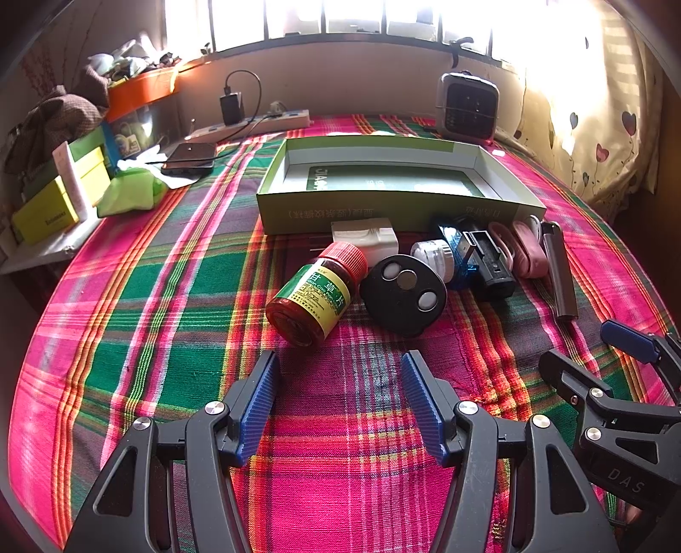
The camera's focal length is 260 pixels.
Say the depth of point column 317, row 295.
[A] 230 millimeters [B] 455 millimeters [C] 116 millimeters
Answer: C
between point column 463, row 315 and point column 269, row 478 which is further from camera
[A] point column 269, row 478 [B] point column 463, row 315
Answer: B
Say which is nearer to the lens: point column 299, row 283 or point column 489, row 206.
[A] point column 489, row 206 [B] point column 299, row 283
Answer: B
